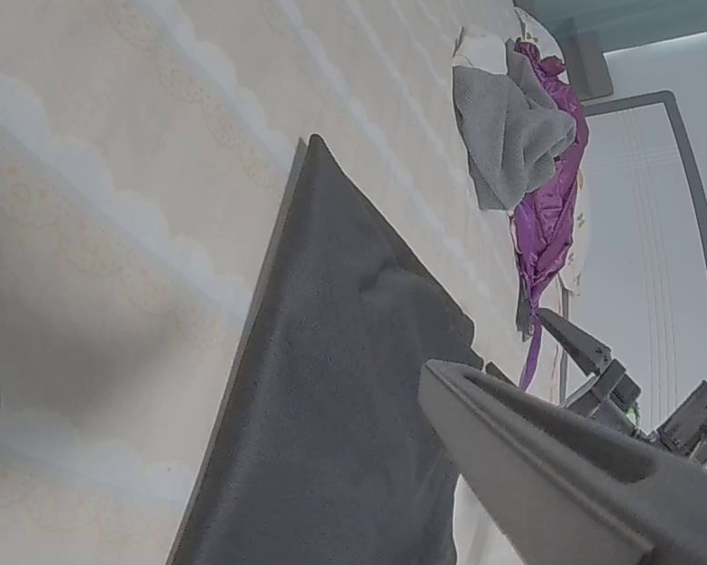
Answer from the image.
Operator: From where the camera stands, is the point at <235, 30> or the point at <391, 51> closer?
Robot: The point at <235, 30>
Operator: From where the camera stands, is the point at <535, 223> or the point at <448, 315> closer?
Robot: The point at <448, 315>
Operator: From the camera, how far is the point at <57, 460>?
Robot: About 4.8 inches
Operator: What's the as-the-crow-flies distance from the point at <391, 51> to the point at <114, 107>?
Robot: About 10.8 inches
Operator: Compute the depth of the point at <114, 107> in camera coordinates.
Robot: About 5.2 inches
Operator: Need depth of the point at <94, 455> from the camera.
Robot: About 5.3 inches
